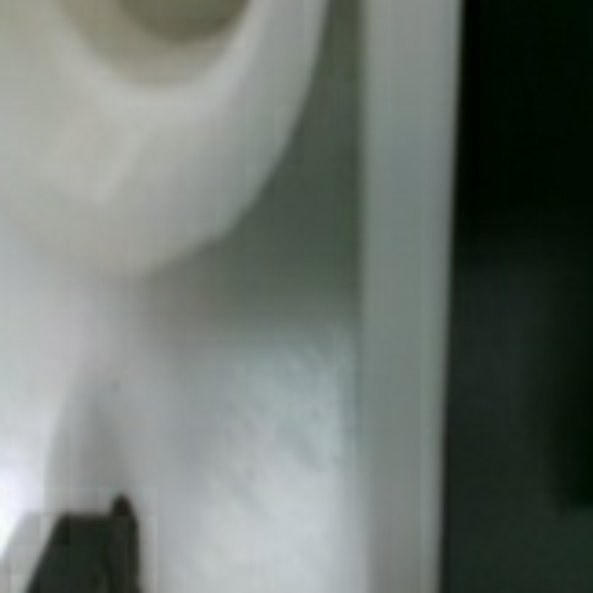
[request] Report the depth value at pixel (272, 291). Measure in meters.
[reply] 0.088 meters
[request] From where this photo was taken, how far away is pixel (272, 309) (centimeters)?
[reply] 8.9 centimeters
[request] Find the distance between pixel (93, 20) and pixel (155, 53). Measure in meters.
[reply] 0.008 meters
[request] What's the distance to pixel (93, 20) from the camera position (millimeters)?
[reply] 79 millimeters
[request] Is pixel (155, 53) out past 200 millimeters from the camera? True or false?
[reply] false
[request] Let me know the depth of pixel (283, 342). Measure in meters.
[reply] 0.090 meters
